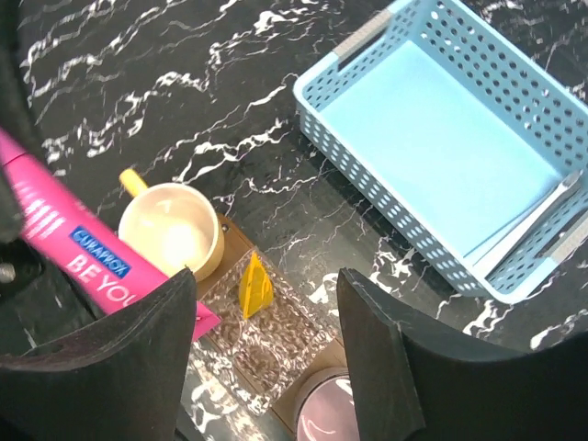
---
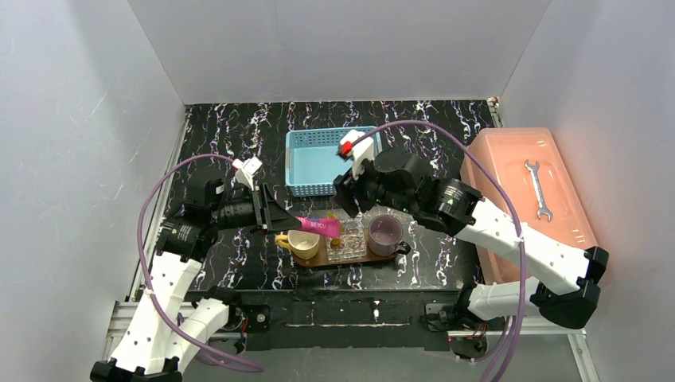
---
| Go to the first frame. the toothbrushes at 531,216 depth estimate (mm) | 445 |
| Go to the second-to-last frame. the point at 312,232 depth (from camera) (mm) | 453 |
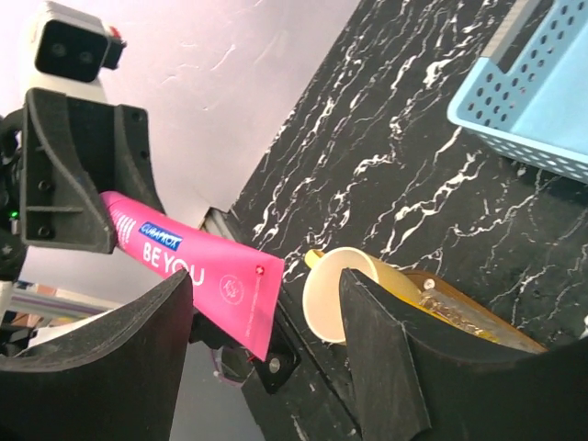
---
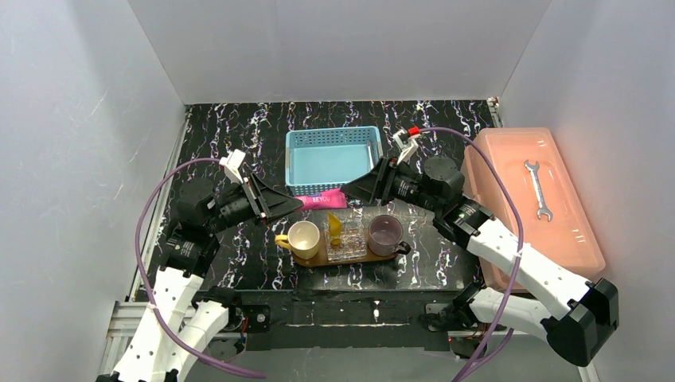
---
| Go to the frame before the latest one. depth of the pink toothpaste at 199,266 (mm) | 179 |
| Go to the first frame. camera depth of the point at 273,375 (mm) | 315 |
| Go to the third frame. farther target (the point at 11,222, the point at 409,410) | point at 11,222 |
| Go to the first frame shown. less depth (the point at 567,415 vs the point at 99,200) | point at 567,415 |
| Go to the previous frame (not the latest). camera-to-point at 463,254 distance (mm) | 406 |
